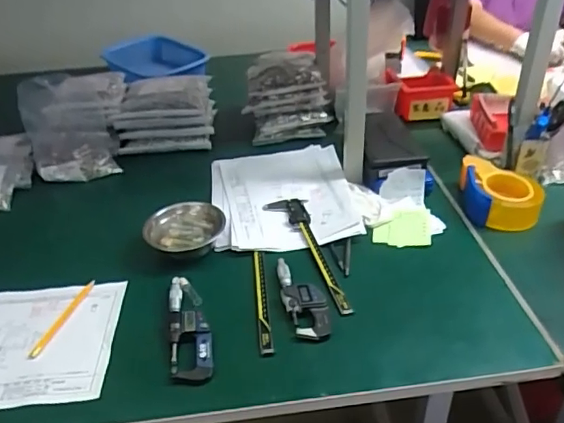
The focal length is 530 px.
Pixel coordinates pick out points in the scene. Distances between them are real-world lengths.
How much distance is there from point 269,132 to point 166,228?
32.9 centimetres

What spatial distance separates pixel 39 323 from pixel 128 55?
31.69 inches

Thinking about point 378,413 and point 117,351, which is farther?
point 378,413

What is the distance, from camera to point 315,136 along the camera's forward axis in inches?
42.50

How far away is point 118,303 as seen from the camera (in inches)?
29.90

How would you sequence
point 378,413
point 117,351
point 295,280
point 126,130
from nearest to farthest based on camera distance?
point 117,351, point 295,280, point 126,130, point 378,413

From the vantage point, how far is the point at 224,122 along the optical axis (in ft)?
3.49

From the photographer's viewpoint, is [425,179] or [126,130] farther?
[126,130]

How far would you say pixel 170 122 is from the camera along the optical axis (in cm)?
101.7

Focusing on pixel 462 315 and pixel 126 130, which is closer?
pixel 462 315

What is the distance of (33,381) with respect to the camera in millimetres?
647

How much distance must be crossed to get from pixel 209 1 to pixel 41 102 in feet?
1.20

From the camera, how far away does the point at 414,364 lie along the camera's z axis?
0.64 m

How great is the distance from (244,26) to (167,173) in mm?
350

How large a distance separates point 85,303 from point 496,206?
0.64m

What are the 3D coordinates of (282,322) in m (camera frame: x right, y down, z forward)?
(0.000, 0.148, 0.712)

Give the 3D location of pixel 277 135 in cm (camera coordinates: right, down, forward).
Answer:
(-1.0, -15.2, 106.6)

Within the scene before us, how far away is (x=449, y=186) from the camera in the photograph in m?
0.94

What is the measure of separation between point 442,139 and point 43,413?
837mm

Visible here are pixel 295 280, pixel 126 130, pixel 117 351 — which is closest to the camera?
pixel 117 351

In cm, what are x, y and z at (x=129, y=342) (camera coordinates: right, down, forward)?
(-20.0, 17.2, 69.9)

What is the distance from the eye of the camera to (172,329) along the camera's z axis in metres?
0.69

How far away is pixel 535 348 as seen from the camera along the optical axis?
651 mm
